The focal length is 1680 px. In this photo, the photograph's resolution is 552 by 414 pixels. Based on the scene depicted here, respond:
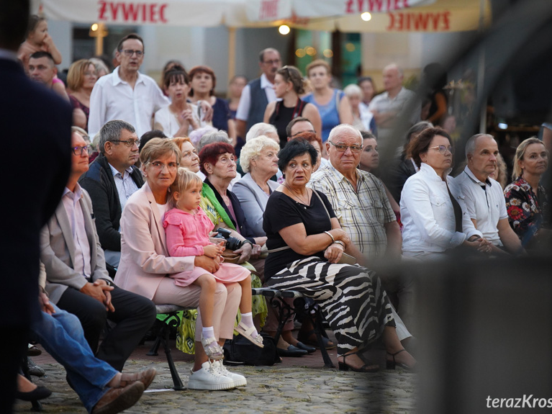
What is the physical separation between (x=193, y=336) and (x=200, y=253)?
1001mm

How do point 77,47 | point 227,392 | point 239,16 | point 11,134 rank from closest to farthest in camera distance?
point 11,134 → point 227,392 → point 239,16 → point 77,47

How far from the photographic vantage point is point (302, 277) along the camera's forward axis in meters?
12.6

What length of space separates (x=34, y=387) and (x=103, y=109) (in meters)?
7.11

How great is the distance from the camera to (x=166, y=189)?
11.4 m

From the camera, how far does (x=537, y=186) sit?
414 cm

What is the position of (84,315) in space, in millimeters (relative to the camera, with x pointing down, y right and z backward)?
(633, -1115, -9770)

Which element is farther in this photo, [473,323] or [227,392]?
[227,392]

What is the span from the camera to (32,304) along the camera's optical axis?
5.22m

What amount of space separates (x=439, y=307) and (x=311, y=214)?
29.0 feet

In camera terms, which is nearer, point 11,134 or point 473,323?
point 473,323

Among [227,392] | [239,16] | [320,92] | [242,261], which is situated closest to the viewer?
[227,392]

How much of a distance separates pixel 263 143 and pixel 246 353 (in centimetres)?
243

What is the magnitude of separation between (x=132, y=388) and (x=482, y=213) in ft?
17.5

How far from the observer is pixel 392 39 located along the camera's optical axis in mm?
42735

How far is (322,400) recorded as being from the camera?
10.4 meters

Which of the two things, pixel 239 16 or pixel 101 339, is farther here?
pixel 239 16

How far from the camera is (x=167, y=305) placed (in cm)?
1099

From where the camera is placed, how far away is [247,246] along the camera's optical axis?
13.0 metres

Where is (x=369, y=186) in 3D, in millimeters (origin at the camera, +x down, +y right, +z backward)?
(-60, 268, -4799)

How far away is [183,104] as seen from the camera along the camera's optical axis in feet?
56.2

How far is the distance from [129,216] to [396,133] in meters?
7.19

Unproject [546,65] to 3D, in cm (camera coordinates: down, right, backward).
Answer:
(-33, 63, -390)
